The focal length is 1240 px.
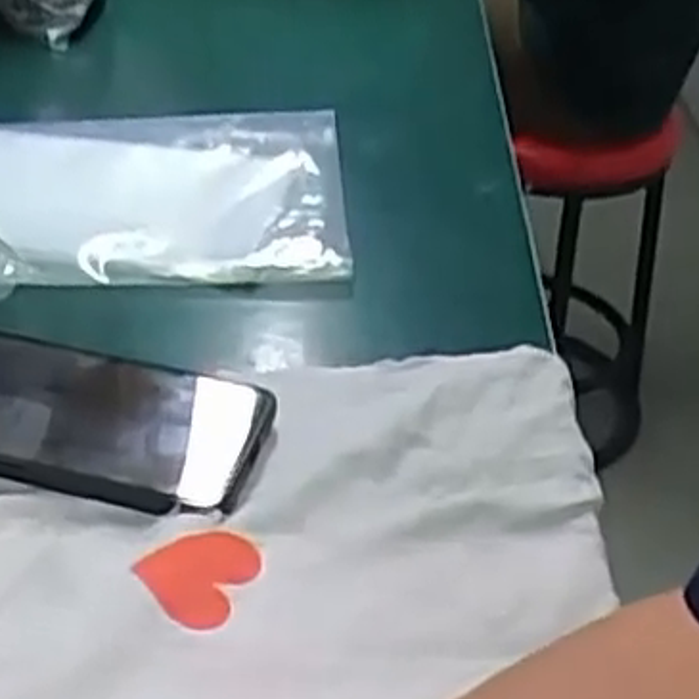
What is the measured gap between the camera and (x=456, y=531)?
1.500ft

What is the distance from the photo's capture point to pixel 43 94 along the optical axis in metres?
0.91

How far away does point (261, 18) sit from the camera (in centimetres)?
105.3

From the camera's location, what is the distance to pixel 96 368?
0.52 metres

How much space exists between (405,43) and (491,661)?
2.493 ft

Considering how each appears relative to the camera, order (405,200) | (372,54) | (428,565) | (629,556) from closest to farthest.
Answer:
(428,565) < (405,200) < (372,54) < (629,556)

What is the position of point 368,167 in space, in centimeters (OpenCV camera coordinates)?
(1.1, -10.6, 71.9)

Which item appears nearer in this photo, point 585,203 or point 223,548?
point 223,548

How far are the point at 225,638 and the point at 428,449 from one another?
0.414 feet

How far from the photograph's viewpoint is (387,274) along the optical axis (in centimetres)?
63.1

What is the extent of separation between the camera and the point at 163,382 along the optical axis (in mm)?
512

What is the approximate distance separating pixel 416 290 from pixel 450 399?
0.10m

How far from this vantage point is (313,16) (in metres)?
1.05

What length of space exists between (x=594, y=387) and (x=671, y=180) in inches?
12.99

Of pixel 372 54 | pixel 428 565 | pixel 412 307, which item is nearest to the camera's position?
pixel 428 565

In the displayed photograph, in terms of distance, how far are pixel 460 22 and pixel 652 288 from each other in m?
0.70

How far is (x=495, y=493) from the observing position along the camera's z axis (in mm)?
482

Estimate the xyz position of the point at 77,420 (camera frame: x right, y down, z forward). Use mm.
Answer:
(-109, 28, 491)

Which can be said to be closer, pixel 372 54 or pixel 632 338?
pixel 372 54

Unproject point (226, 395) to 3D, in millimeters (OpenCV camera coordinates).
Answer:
(-51, 19, 517)

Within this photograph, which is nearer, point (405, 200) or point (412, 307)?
point (412, 307)

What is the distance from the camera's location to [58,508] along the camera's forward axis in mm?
461

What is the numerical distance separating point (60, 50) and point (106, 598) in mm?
554
